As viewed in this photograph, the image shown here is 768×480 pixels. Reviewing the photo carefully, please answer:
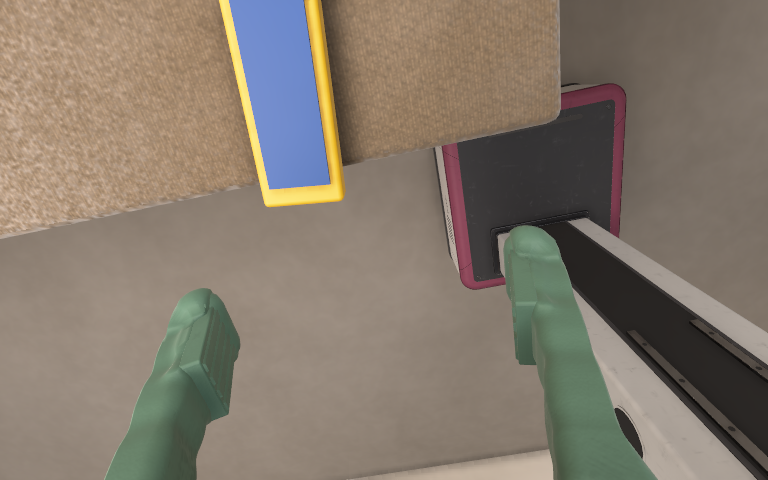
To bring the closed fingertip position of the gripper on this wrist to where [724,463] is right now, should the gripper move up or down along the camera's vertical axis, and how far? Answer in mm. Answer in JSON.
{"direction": "down", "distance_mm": 177}

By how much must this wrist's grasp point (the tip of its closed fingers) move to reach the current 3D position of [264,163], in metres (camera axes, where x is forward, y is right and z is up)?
(0.118, -0.076, 0.072)

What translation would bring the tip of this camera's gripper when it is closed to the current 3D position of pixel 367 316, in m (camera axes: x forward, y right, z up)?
(1.082, -0.049, -0.239)

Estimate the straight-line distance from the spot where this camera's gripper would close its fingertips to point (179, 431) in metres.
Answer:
0.069

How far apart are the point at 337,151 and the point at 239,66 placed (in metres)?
0.080

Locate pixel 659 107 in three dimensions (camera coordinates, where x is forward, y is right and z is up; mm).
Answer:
(967, 738, 355)

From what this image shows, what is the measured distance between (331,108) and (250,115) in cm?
5.4

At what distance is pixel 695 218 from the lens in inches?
43.03

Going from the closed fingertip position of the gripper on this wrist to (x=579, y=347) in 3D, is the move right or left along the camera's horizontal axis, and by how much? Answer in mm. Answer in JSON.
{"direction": "right", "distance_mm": 49}

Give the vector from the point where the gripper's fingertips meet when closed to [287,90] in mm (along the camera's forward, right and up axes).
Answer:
(99, -55, 115)

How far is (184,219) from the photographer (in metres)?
1.073

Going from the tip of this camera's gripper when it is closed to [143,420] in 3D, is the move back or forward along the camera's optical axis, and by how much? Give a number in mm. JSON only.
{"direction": "back", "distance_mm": 49}

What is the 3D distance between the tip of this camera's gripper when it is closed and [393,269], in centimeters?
101.7

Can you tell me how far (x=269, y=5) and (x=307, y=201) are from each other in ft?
0.404

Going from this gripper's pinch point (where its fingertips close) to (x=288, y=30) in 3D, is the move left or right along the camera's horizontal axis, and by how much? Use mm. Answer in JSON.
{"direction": "left", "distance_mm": 51}

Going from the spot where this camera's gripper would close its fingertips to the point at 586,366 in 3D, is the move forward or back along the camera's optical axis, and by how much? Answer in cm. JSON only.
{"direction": "back", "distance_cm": 6.2}

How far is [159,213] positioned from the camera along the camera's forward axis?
106.5cm

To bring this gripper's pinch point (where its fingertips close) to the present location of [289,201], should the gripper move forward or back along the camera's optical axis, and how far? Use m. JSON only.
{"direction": "forward", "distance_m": 0.132}

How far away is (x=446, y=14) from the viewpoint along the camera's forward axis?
0.240m

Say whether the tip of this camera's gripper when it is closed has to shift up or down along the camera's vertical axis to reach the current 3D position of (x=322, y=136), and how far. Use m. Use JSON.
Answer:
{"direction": "up", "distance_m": 0.089}
